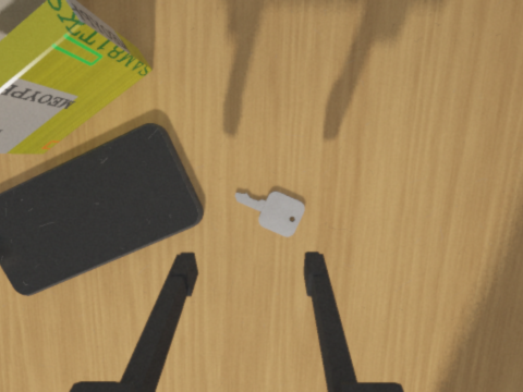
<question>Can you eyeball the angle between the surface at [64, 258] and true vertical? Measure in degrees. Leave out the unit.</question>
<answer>90</answer>
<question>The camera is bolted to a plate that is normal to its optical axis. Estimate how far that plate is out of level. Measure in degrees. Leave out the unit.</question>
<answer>9</answer>
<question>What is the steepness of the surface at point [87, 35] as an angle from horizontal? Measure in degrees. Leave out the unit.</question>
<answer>90</answer>
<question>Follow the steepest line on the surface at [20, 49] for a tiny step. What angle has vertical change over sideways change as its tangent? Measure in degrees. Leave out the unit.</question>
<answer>0</answer>
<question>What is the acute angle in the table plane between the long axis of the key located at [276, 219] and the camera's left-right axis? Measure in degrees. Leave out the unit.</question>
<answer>23</answer>
